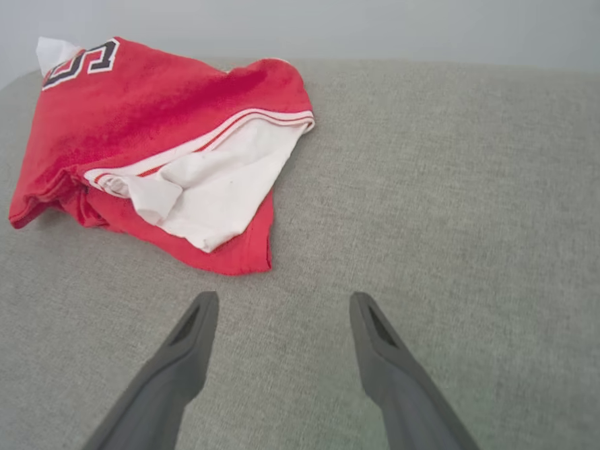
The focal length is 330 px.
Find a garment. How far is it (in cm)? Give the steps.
Position in the image: (166, 133)
Edge pixels: (145, 240), (185, 58)
Size in the image = sqrt((185 - 145)^2 + (240 - 58)^2) = 186 px
Actual size ≈ 14.0 cm
Distance = focal length * actual size / size in the image = 330 * 14.0 / 186 = 24.8 cm
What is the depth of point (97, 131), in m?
0.232
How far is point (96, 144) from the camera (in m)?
0.234
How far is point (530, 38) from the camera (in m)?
0.371
